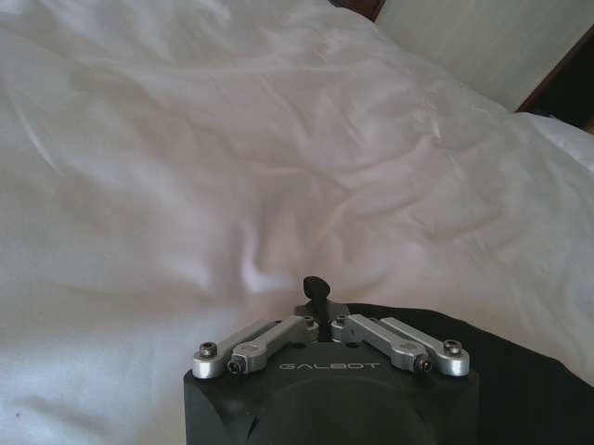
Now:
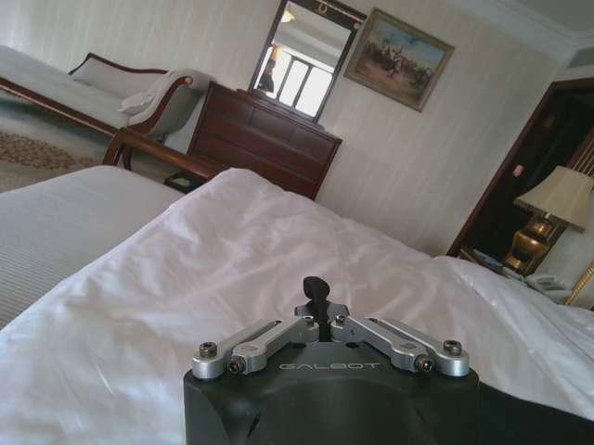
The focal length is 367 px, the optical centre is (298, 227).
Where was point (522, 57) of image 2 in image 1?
out of view
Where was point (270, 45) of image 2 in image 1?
out of view
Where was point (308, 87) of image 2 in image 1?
out of view
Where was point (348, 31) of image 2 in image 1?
out of view
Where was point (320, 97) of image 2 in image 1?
out of view
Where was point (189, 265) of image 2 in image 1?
[216, 39]
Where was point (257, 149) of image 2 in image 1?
out of view
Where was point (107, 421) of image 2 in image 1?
[33, 213]
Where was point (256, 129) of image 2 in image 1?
out of view
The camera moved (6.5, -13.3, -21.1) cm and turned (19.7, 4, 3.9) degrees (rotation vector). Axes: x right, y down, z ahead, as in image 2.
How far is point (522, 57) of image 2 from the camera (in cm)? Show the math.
Match in image 1: out of view, so can't triangulate
Estimated depth ≈ 326.1 cm
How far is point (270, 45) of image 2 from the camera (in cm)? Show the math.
Match in image 1: out of view, so can't triangulate
Estimated depth ≈ 321.4 cm
